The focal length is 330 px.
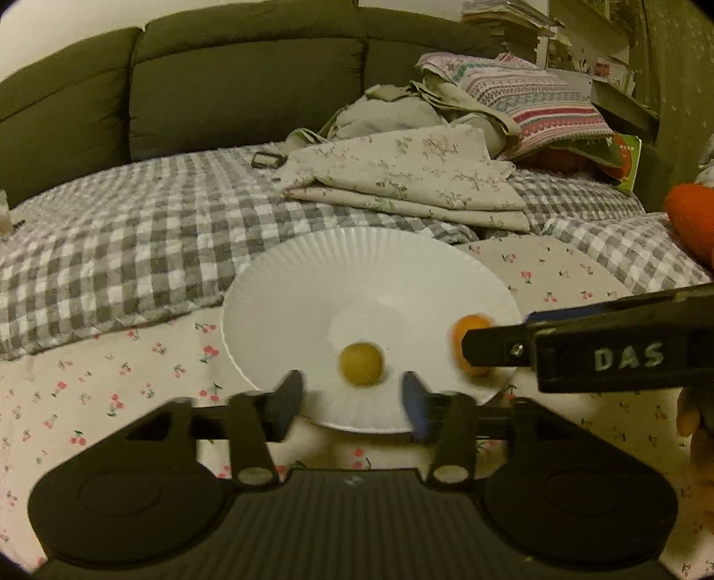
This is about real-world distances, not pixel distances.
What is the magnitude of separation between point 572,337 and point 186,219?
1.067 feet

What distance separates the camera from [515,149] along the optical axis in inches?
18.77

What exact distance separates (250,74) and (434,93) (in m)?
0.405

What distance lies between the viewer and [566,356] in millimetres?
92

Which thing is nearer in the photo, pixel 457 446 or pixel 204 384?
pixel 457 446

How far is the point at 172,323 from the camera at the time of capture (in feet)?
0.833

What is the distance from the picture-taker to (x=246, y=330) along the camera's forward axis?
210 millimetres

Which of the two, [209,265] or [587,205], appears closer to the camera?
[209,265]

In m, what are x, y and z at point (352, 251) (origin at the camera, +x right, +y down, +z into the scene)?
(0.000, -0.044, 0.299)

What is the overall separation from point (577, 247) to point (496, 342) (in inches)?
11.31

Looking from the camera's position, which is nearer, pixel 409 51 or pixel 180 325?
pixel 180 325

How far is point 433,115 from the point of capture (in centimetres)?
53.7

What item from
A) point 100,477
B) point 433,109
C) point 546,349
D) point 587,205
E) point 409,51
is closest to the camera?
point 100,477

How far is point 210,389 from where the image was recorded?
0.206 meters

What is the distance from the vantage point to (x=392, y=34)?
67.6 cm

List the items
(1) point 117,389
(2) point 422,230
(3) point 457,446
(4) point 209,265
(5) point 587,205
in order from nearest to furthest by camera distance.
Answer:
(3) point 457,446
(1) point 117,389
(4) point 209,265
(2) point 422,230
(5) point 587,205

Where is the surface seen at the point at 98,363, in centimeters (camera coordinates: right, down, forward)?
(-21.2, 5.3, 21.4)

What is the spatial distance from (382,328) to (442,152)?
329mm

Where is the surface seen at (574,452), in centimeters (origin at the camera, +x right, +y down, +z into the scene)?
(5.1, 3.5, 5.8)

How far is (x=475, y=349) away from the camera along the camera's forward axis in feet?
0.515

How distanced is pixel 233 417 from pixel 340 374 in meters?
0.128

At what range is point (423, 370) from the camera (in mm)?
218

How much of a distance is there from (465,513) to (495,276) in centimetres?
23.7
